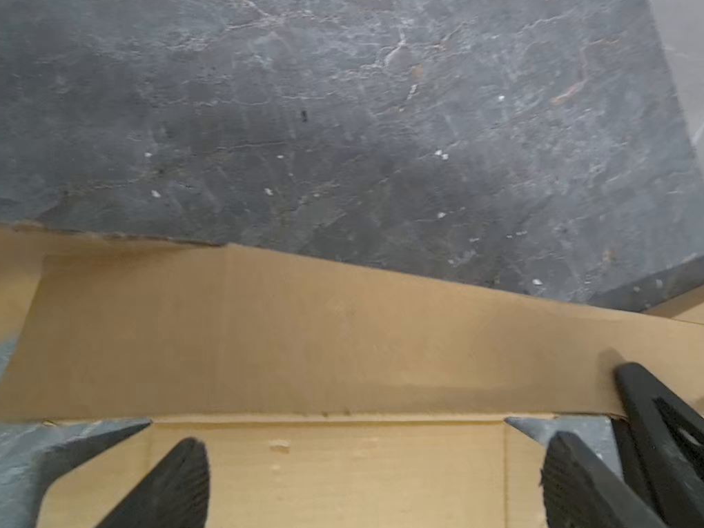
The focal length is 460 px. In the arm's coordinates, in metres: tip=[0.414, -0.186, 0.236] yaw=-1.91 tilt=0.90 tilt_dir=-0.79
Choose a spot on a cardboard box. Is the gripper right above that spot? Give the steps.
Cardboard box: at (344, 379)
Where the gripper would land: (195, 403)
Gap right in the image ~ 0.010 m
Gap up in the image ~ 0.015 m
Image right, in the arm's axes = (cos(yaw), sin(yaw)) = (cos(-1.91), sin(-1.91)) = (-0.333, -0.943)
Image up, in the arm's axes = (-sin(yaw), cos(yaw)) = (0.943, -0.333)
Move = gap right * image right + gap up * image up = 0.010 * (-0.333, -0.943) + 0.015 * (0.943, -0.333) = (0.011, -0.014) m
Target = tip + move = (0.414, -0.186) + (0.011, -0.014) = (0.425, -0.200) m
Distance to move = sqrt(0.011**2 + (-0.014)**2) = 0.018 m
Lined up (within 0.02 m)? 0.018 < 0.02, so yes
